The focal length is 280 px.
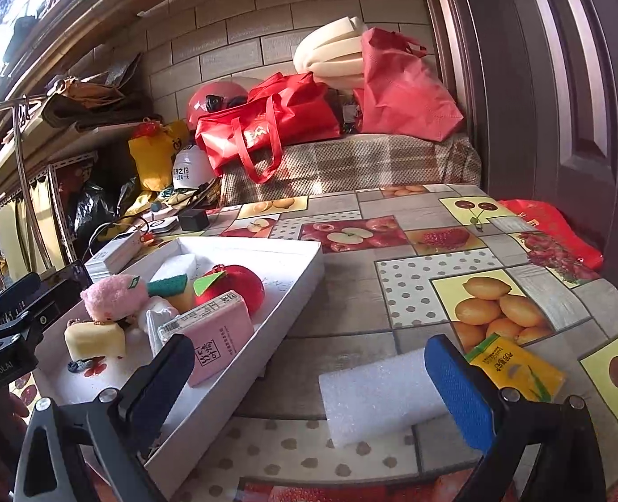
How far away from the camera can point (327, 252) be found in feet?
1.240

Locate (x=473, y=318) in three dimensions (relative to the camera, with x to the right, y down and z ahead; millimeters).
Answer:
(152, 61, 217)

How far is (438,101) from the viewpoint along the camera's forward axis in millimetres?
557

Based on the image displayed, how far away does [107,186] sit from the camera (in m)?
0.900

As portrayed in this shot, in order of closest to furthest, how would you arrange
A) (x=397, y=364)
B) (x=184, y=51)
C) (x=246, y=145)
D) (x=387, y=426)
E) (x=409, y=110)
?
(x=387, y=426), (x=397, y=364), (x=409, y=110), (x=246, y=145), (x=184, y=51)

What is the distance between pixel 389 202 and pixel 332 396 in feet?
1.418

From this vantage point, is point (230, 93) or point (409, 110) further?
point (230, 93)

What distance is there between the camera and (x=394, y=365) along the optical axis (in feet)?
0.556

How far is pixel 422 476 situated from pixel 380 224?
376 millimetres

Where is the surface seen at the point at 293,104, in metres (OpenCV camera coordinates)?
(-0.041, -0.382, 0.650)

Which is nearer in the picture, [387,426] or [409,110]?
[387,426]

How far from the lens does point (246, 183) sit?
2.528ft

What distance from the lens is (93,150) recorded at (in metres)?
0.902

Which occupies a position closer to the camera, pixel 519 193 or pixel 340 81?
pixel 519 193

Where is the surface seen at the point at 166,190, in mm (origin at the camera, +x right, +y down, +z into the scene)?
(-528, -228, 912)

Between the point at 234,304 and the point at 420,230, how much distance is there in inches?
12.06

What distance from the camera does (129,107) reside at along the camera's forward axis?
851 millimetres

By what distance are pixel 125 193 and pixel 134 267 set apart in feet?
2.448

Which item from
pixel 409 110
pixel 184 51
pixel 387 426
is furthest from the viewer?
pixel 184 51

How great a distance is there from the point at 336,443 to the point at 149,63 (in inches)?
57.35

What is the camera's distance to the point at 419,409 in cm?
13.6

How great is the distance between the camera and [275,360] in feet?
0.707

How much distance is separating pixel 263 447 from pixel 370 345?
118mm
